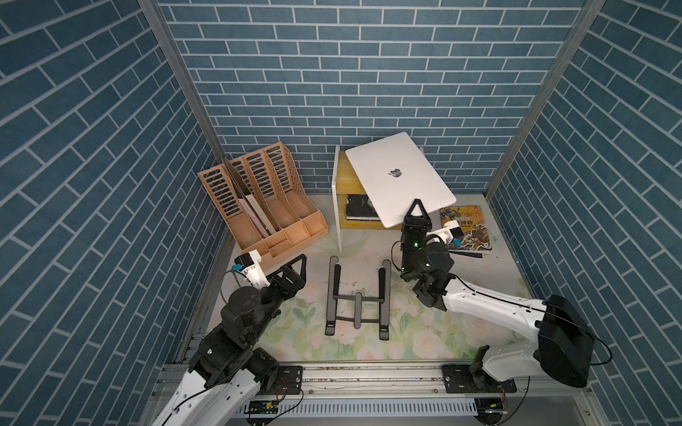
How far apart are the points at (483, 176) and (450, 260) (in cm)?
81.9
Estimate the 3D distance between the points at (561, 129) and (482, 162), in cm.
31.6
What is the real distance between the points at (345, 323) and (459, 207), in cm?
69.3
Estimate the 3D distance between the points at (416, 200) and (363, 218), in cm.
26.0
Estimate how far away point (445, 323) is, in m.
0.861
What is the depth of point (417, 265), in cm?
56.1
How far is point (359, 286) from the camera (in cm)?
94.5
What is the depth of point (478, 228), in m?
1.077
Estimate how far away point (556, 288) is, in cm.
85.6
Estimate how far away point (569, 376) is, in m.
0.434
